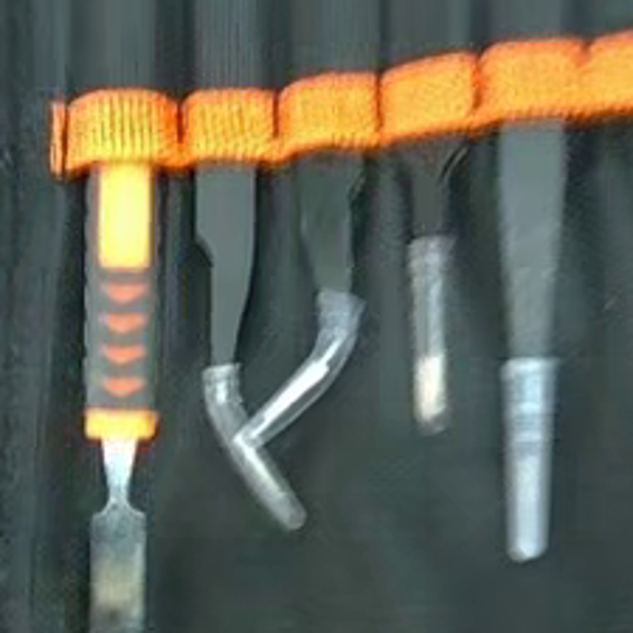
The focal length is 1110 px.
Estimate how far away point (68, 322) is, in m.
0.163
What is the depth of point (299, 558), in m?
0.157
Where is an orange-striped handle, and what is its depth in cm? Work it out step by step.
Location: (122, 192)
Edges: (120, 164), (120, 437)
Apparent size = 437 - 164 = 273 px
True size ≈ 4.0 cm
Distance = focal length · true size / apparent size = 1110 · 4.0 / 273 = 16.3 cm
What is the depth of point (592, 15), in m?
0.150
